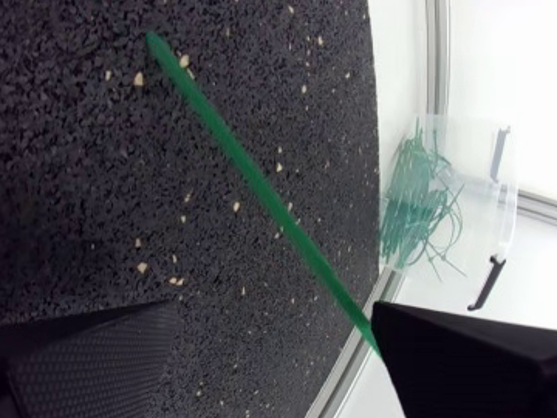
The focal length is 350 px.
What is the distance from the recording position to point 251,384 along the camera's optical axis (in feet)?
0.78

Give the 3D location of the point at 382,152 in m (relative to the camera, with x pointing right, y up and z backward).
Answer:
(0.132, 0.072, -0.428)

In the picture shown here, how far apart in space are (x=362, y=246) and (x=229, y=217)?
0.26 meters

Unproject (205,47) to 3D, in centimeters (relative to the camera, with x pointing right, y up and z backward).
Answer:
(-2.9, 6.4, -12.8)

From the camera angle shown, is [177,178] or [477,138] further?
[477,138]

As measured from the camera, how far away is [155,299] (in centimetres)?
13.9

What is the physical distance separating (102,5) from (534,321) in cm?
74.2

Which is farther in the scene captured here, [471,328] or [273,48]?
[273,48]

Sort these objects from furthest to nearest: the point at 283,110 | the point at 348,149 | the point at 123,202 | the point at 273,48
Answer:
the point at 348,149
the point at 283,110
the point at 273,48
the point at 123,202

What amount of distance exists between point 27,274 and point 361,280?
0.40 metres

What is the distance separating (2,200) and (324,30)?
19.9 cm

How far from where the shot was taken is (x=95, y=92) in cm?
9.4

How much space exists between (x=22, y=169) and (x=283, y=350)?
0.811 feet

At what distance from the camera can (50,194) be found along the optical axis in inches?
3.54

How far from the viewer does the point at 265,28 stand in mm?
155

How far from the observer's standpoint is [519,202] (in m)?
0.66

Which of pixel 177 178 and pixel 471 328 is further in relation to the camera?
pixel 177 178

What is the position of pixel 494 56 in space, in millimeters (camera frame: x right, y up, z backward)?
(402, 288, -523)

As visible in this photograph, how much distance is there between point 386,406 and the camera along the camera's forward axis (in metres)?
0.49

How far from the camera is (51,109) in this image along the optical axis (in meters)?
0.08

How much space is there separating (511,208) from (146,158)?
38.0 cm

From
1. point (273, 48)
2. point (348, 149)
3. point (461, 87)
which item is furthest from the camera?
point (461, 87)

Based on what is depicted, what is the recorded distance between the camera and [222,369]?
19.8 cm
